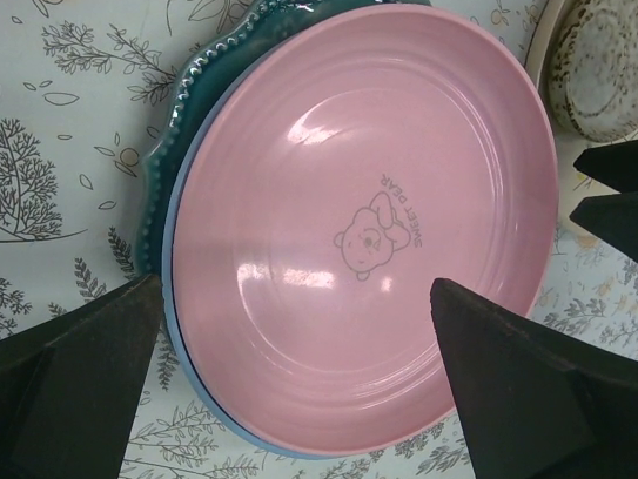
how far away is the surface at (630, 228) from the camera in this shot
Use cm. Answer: 21.4 cm
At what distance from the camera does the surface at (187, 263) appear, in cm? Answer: 16.1 cm
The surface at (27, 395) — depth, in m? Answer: 0.076 m
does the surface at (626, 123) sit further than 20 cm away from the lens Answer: Yep
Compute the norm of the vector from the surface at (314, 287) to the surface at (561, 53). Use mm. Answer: 201 mm
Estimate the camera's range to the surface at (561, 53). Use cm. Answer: 26.8 cm
